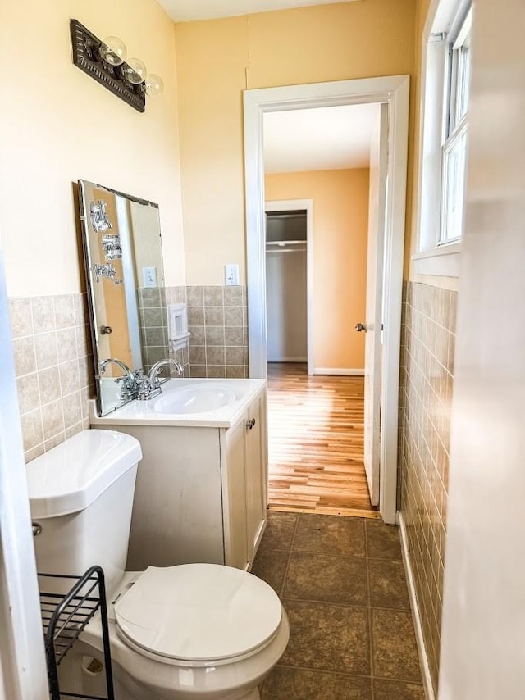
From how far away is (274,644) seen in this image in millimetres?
1179

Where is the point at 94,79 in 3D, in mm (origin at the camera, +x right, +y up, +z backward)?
(-600, 970, -1647)

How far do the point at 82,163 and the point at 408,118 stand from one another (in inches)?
58.9

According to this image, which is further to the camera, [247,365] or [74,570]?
[247,365]

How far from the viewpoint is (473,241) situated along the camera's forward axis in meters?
0.65

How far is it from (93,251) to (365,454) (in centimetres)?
218

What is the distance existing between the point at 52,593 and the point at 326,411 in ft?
11.1

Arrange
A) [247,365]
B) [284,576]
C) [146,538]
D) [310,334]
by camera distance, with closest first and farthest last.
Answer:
1. [146,538]
2. [284,576]
3. [247,365]
4. [310,334]

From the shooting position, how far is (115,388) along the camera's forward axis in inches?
70.4

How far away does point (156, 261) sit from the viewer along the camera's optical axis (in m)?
2.17

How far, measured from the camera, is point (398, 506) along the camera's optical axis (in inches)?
96.5

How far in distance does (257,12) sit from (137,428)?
2.06 meters

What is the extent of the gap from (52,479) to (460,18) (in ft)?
6.33

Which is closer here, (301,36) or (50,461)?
(50,461)

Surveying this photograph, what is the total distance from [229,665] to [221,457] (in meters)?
0.63

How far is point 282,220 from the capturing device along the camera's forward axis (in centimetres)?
631

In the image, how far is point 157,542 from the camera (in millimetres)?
1699

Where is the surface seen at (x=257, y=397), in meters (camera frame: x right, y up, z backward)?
(-0.02, -0.22, -2.14)

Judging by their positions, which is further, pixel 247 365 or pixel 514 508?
pixel 247 365

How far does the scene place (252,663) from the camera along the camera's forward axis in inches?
44.2

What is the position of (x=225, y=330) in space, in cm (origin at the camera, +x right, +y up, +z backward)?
(-20, 10, -251)

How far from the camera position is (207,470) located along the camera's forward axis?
5.31 feet

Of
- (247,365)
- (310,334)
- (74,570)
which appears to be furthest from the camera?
(310,334)
